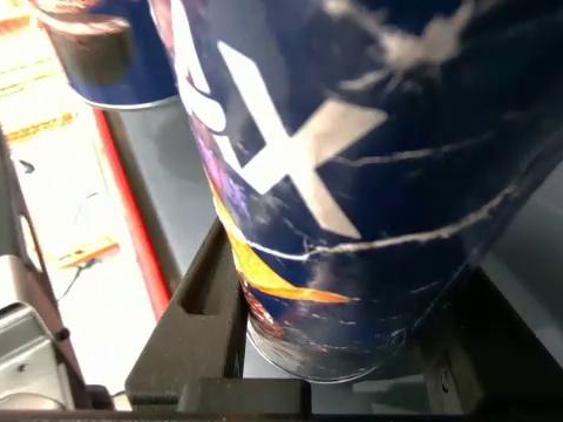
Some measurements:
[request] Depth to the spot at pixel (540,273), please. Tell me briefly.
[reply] It's roughly 181 millimeters from the lens.
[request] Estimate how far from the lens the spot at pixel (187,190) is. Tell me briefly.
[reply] Looks like 208 millimeters.
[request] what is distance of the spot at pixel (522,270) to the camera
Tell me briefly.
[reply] 182 millimeters.
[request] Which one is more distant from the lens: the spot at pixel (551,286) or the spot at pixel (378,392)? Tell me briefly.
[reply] It's the spot at pixel (551,286).
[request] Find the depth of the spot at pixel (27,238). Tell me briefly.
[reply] Its depth is about 377 millimeters.
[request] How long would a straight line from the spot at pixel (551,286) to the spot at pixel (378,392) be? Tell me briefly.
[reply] Around 101 millimeters, point to point.
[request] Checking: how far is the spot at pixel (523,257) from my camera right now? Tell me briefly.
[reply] 186 millimeters from the camera.
